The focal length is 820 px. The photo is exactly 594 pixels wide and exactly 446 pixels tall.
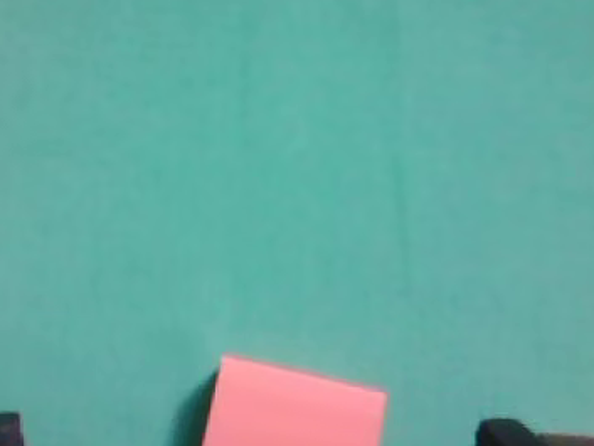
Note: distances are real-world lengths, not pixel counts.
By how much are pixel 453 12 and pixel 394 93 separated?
0.085 feet

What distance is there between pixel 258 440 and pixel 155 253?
53 mm

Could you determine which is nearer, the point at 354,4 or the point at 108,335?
the point at 108,335

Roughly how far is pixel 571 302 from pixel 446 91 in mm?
55

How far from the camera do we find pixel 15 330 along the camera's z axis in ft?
0.55

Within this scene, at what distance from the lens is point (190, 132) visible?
184 millimetres

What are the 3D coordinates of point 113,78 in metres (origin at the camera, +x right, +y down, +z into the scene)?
(-0.042, -0.033, 0.186)

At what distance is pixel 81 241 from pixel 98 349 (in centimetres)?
2.3

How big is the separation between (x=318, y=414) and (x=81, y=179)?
2.99 inches

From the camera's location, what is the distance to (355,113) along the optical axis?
18.9cm

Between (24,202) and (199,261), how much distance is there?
0.04 metres

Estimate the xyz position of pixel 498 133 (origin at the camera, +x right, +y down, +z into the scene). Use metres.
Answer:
(0.046, -0.020, 0.192)

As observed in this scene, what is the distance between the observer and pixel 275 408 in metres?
0.14

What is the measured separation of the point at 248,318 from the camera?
0.569ft

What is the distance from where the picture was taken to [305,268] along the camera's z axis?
0.583 ft

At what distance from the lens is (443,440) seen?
171 millimetres

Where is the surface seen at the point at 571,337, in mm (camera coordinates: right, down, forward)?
(58, 24, 179)

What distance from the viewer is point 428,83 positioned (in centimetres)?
19.3

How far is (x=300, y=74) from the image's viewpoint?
0.626 feet
